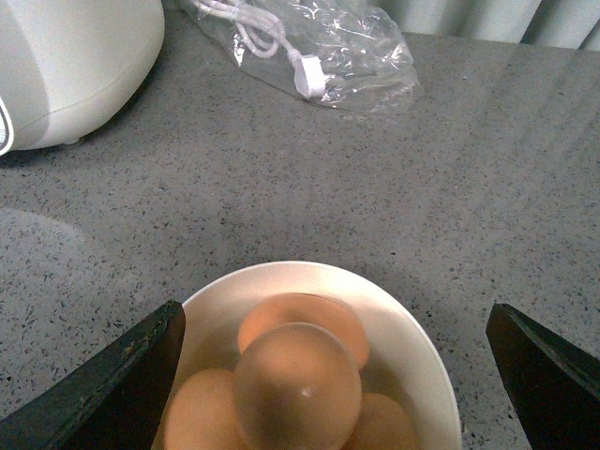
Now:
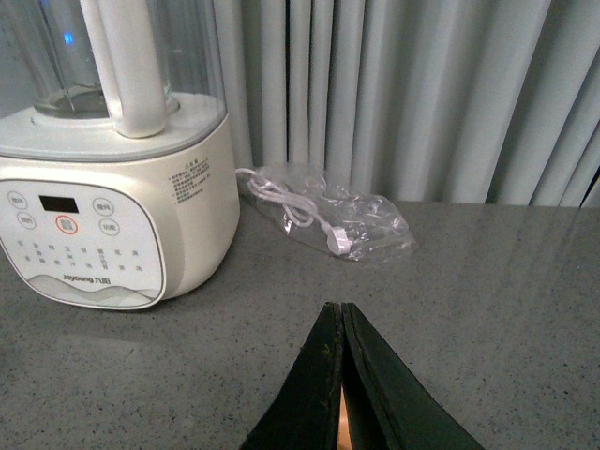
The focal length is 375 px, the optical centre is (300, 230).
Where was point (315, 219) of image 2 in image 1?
[280, 46]
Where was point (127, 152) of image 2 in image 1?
out of view
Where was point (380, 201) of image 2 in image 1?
[376, 18]
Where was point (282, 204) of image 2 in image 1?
[234, 22]
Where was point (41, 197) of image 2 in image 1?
out of view
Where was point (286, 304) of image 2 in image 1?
[224, 163]
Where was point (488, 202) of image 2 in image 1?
[525, 42]
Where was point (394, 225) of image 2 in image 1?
[392, 57]
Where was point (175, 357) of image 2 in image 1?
[48, 233]
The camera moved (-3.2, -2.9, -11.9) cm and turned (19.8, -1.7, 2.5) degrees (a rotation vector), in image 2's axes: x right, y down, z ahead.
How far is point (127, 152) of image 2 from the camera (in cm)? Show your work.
Same point in image 1: out of view, so can't triangulate
Depth by eye ≈ 27.9 cm
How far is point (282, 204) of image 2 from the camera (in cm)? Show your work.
Same point in image 1: (234, 22)
Lens distortion: small
Without the rotation = (234, 22) rotated by (-19.8, 1.7, -2.5) degrees = (247, 172)
Parallax in x = 247 - 282 = -35 px
Pixels from centre = 247 - 300 = -53 px
Depth = (focal length · move right - pixels from centre · move ahead) / parallax = (375 · (-3.2) - (-53) · (-11.9)) / (-35) = (-1200 - 630.7) / (-35) = -1830.7 / (-35) = 52.3 cm
